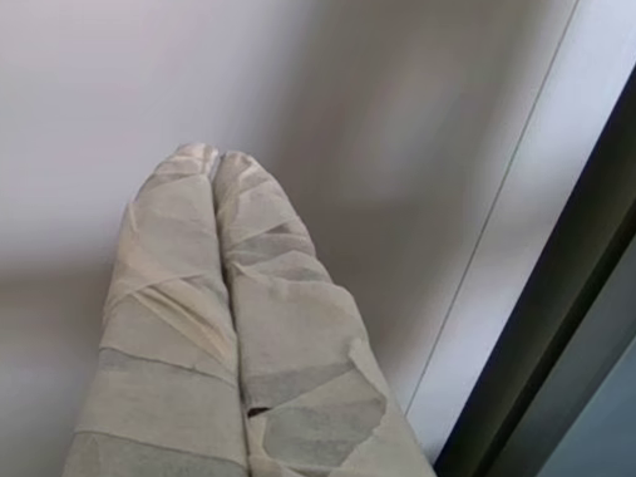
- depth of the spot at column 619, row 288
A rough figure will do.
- about 70 centimeters
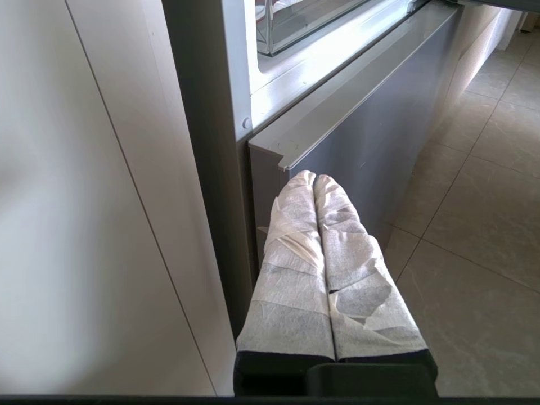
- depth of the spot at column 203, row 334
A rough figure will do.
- about 51 centimeters
